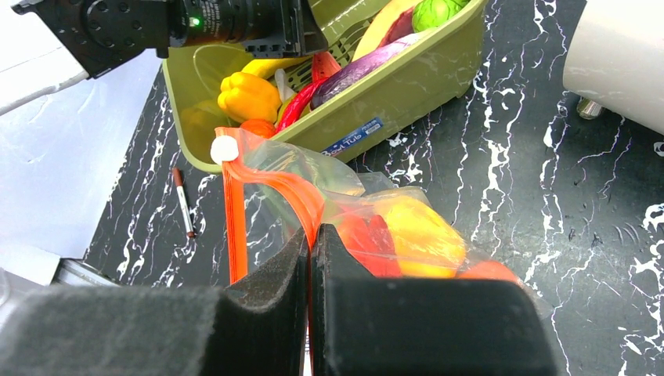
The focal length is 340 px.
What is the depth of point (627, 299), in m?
0.323
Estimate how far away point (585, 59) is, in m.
0.272
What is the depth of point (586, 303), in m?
0.335
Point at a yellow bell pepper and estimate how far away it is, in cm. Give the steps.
Pixel: (247, 101)
Edge pixels: (221, 92), (279, 106)
Apparent size = √((279 - 221)² + (106 - 92)²) = 60 px
True size ≈ 8.3 cm
Depth = focal length · true size / apparent size = 340 · 8.3 / 60 = 47.0 cm
